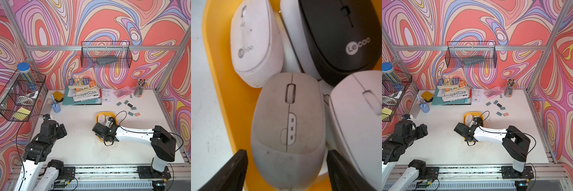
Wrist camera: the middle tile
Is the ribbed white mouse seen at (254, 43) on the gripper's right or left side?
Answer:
left
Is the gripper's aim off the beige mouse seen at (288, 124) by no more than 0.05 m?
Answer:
Yep.
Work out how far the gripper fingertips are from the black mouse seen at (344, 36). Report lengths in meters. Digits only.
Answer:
0.109
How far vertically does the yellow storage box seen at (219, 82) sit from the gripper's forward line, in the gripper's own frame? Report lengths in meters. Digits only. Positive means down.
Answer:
-0.048
